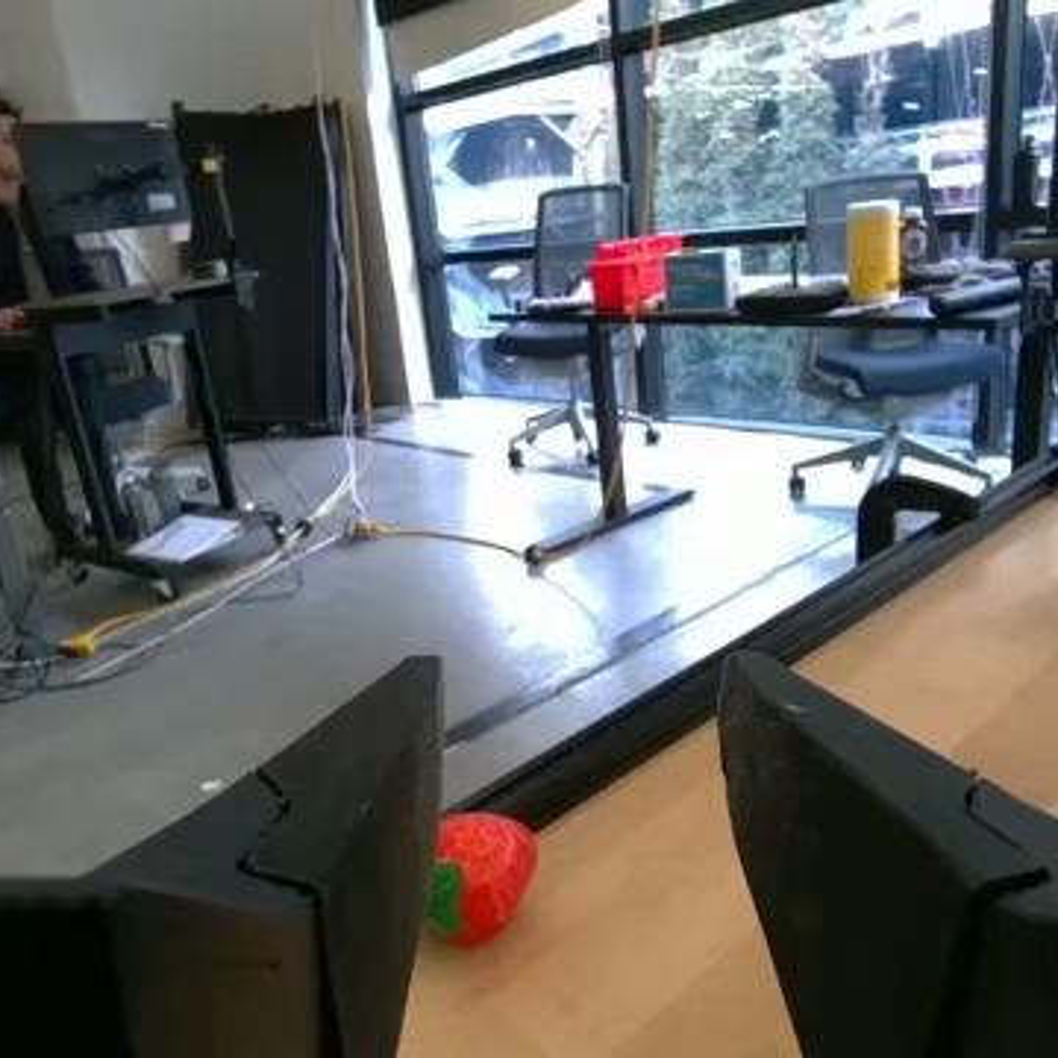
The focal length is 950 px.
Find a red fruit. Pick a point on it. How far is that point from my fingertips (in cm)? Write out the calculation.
Where the fingertips would meet: at (591, 705), depth: about 11.0 cm
Red fruit: at (480, 877), depth: about 32.8 cm
Ahead = object depth - fingertip depth = 32.8 - 11.0 = 21.8 cm
Right of the fingertips: about -1.8 cm
Down from the fingertips: about 9.8 cm
Total distance = sqrt(ahead^2 + right^2 + down^2) = sqrt(21.8^2 + (-1.8)^2 + 9.8^2) = 24.0 cm
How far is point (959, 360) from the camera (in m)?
2.818
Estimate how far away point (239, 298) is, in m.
2.949
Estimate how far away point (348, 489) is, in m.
4.032
